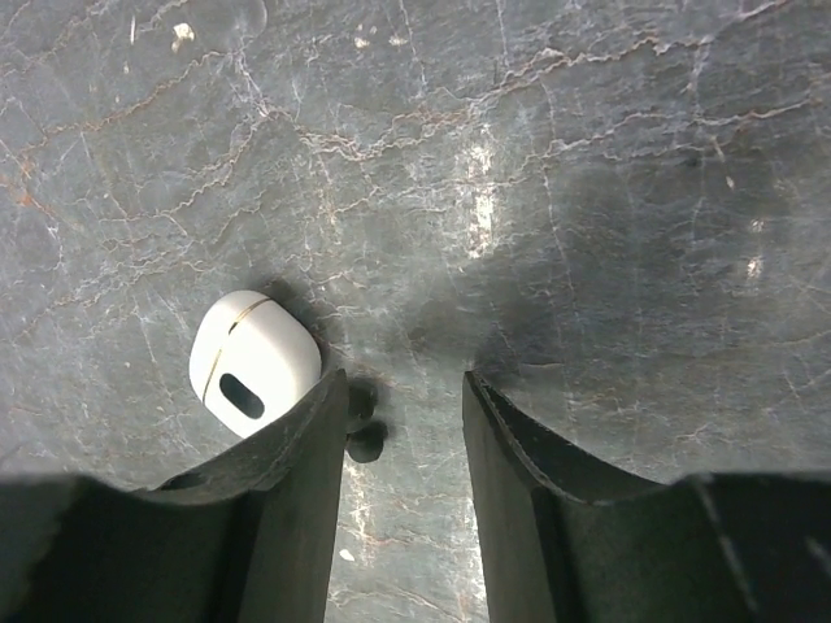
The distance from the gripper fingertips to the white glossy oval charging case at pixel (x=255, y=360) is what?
5.0 centimeters.
